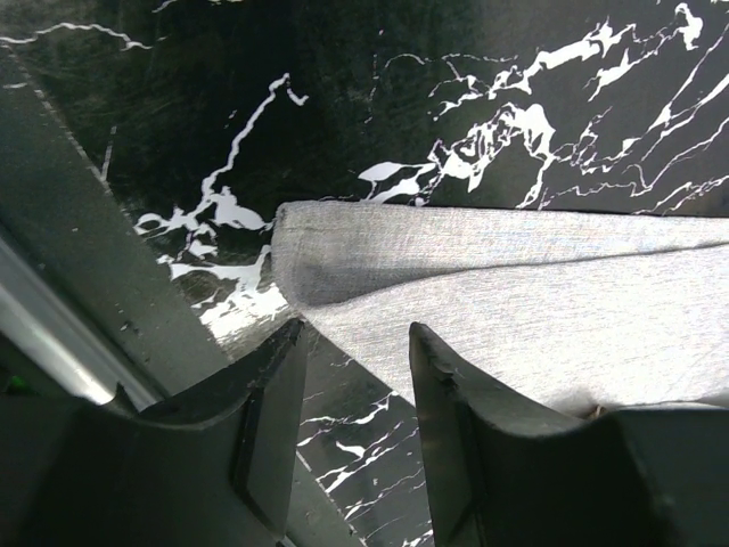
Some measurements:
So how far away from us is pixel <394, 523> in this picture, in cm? 29.4 centimeters.
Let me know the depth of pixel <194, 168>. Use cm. 13.9 centimeters.
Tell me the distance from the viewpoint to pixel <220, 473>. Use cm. 6.5 centimeters.
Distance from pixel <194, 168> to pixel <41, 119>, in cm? 4.0 centimeters.
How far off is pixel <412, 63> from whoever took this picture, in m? 0.147 meters.
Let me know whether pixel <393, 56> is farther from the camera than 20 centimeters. Nope.
